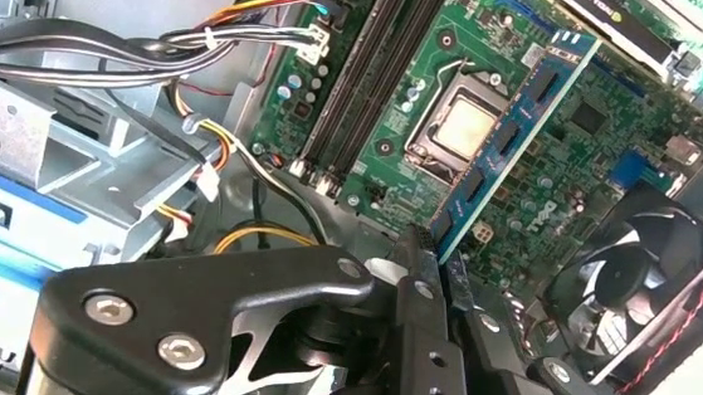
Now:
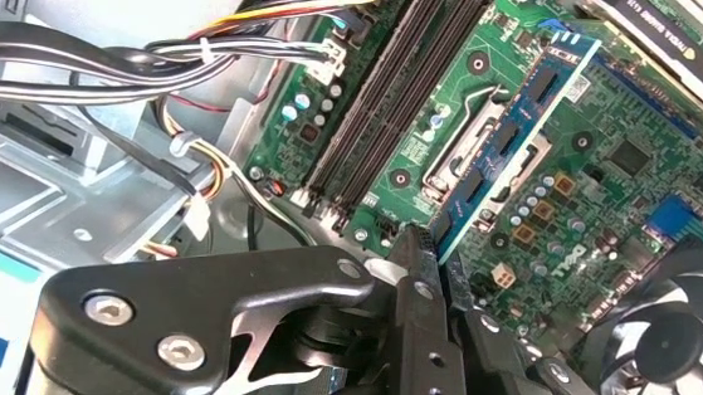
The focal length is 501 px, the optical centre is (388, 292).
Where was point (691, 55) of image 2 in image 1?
[617, 18]
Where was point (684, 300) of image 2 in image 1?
[637, 239]
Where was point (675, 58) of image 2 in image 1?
[605, 21]
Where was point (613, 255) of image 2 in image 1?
[580, 208]
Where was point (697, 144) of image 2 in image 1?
[648, 102]
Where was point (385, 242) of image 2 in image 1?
[374, 205]
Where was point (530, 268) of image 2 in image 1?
[506, 224]
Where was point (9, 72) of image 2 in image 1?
[47, 60]
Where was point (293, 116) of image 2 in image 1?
[287, 95]
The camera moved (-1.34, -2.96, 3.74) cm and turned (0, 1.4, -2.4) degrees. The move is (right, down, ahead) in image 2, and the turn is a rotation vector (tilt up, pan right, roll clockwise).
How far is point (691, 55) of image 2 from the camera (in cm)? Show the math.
Match in image 1: (617, 18)
Lens distortion: small
With the camera's turn undone = (617, 18) rotated by (0, -1.4, 2.4) degrees = (613, 30)
Parallax in x = 613 − 691 = -78 px
Pixels from centre = 613 − 388 = 225 px
Depth = (focal length × move right − pixels from centre × move ahead) ÷ parallax = (501 × (-1.34) − 225 × 3.74) ÷ (-78) = (-671.34 − 841.5) ÷ (-78) = -1512.84 ÷ (-78) = 19.4 cm
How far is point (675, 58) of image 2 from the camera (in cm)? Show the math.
Match in image 1: (605, 21)
Lens distortion: small
With the camera's turn undone = (605, 21) rotated by (0, -1.4, 2.4) degrees = (602, 33)
Parallax in x = 602 − 675 = -73 px
Pixels from centre = 602 − 388 = 214 px
Depth = (focal length × move right − pixels from centre × move ahead) ÷ parallax = (501 × (-1.34) − 214 × 3.74) ÷ (-73) = (-671.34 − 800.36) ÷ (-73) = -1471.7 ÷ (-73) = 20.2 cm
